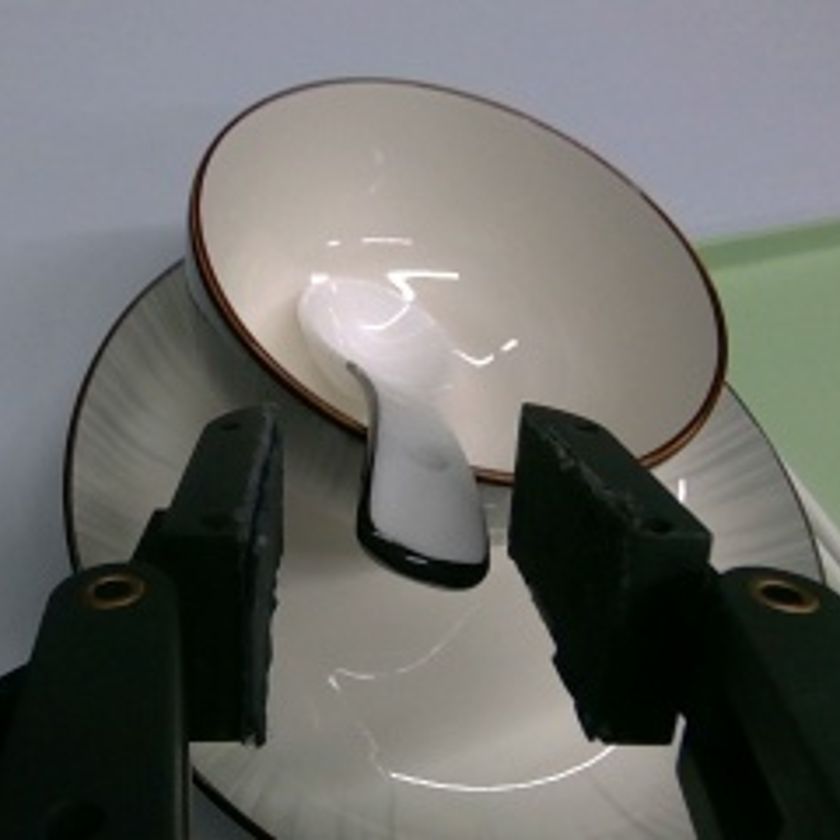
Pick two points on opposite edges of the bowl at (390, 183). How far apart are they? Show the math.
Actual span ~ 11.2 cm
Edges: (194, 179), (724, 379)
Apparent span = sqrt((724 - 194)**2 + (379 - 179)**2) = 566 px
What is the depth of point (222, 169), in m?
0.157
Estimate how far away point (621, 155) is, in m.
0.337
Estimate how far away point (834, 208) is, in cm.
35.3
